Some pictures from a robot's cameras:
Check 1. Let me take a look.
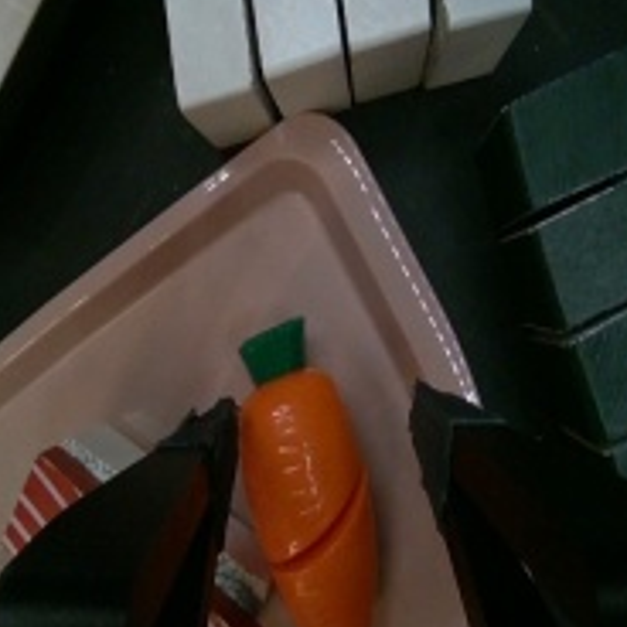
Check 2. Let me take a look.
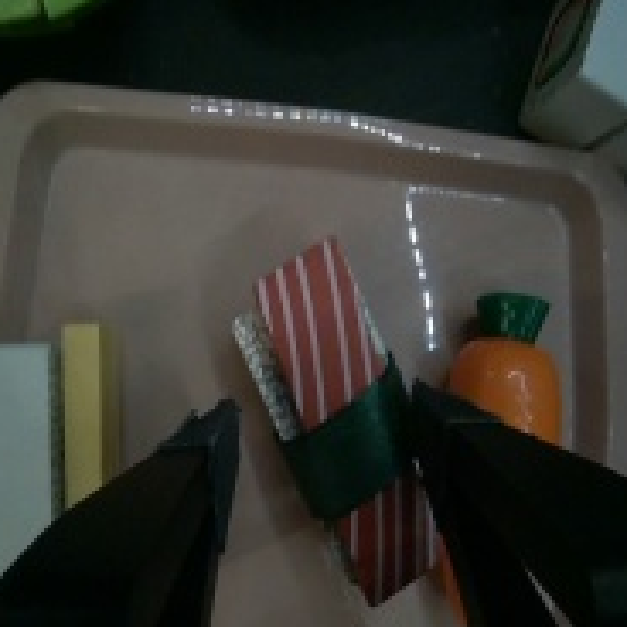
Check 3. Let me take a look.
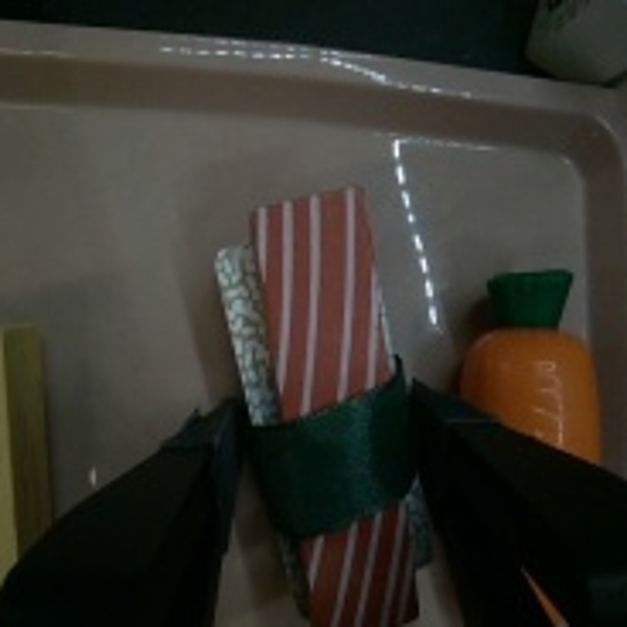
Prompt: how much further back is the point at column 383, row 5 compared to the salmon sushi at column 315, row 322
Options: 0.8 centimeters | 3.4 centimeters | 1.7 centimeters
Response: 3.4 centimeters

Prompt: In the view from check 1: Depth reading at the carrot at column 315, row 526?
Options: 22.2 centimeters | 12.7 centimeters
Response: 12.7 centimeters

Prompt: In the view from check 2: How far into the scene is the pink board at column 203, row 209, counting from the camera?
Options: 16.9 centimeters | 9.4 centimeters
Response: 16.9 centimeters

